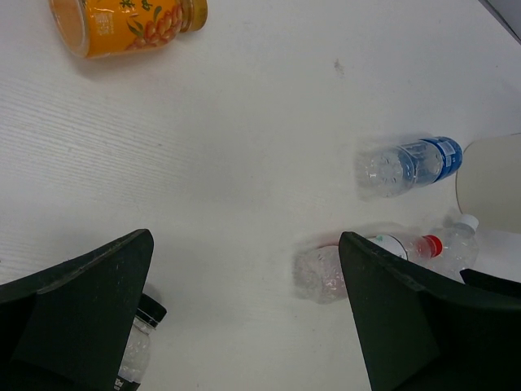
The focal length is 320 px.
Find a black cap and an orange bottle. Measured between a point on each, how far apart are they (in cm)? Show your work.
Black cap: pixel (151, 313), depth ≈ 27.4 cm
Orange bottle: pixel (96, 28), depth ≈ 21.5 cm
Gap across the image ≈ 21.6 cm
Depth gap = 27.4 - 21.5 = 5.9 cm
Straight-line distance = sqrt(gap across the image^2 + depth gap^2) = sqrt(21.6^2 + 5.9^2) = 22.4 cm
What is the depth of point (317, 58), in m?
0.383
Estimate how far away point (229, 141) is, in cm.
33.2
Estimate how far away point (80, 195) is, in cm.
26.8
